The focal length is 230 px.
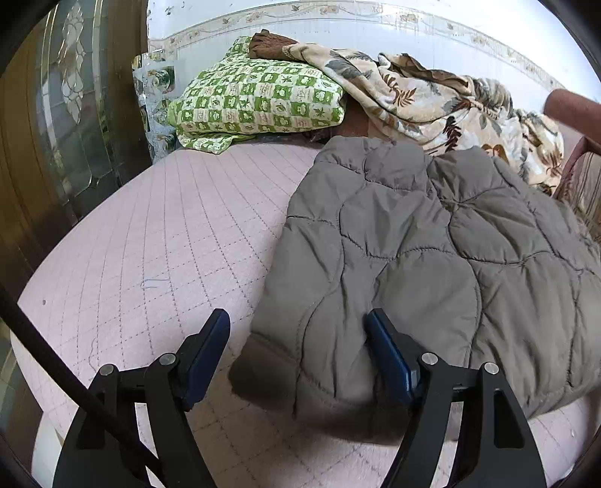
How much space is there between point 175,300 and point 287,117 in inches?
18.67

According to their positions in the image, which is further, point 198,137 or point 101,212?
point 198,137

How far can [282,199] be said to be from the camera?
0.363m

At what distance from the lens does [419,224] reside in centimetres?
15.0

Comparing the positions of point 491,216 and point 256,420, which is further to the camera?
point 491,216

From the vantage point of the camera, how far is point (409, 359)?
2.75 inches

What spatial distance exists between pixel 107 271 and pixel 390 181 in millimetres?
355

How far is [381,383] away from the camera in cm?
8.6

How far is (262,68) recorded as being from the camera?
0.461 metres

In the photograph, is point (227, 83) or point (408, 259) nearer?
point (408, 259)

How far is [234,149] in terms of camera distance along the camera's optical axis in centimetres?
55.5

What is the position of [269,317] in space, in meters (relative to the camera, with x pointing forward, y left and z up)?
(0.113, 0.015, -0.034)

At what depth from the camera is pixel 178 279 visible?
224 millimetres

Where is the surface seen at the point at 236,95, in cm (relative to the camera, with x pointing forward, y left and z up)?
(47.7, 16.0, 39.2)

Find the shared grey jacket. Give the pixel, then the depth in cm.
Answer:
(431, 255), 12.9 cm

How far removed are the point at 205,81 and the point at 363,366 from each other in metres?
0.762

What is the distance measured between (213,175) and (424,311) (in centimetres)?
47.3

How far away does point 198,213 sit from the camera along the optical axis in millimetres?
333
